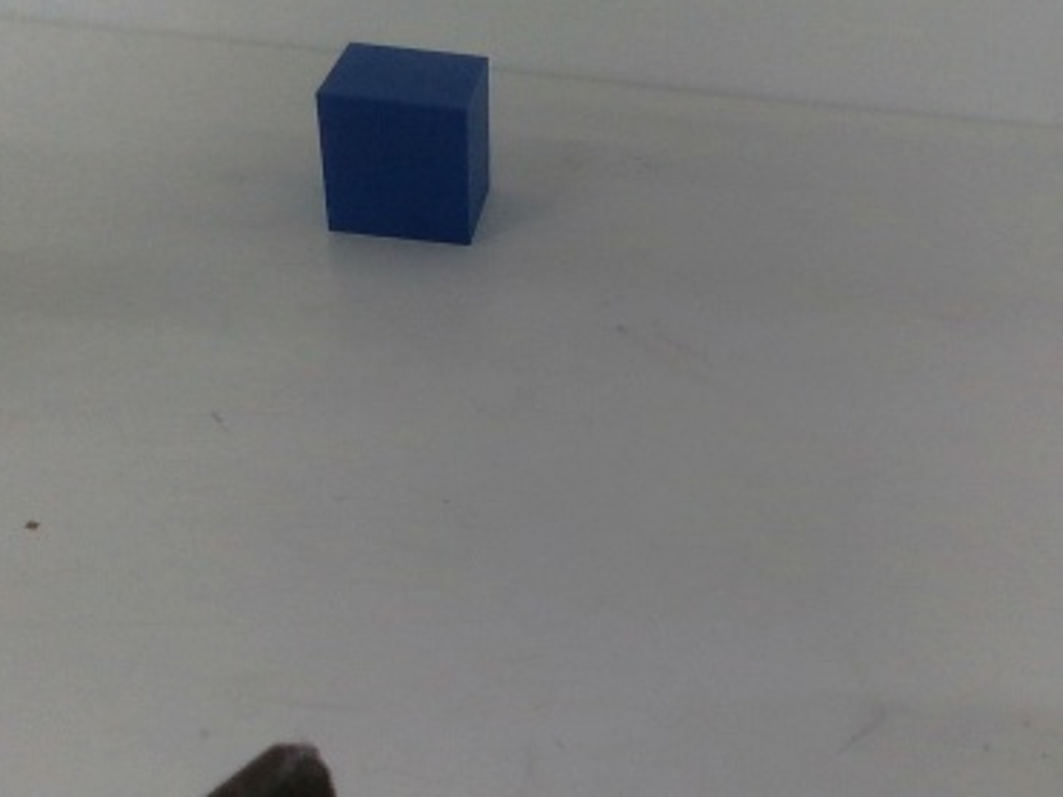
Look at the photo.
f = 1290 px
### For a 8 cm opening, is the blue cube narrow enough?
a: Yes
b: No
a

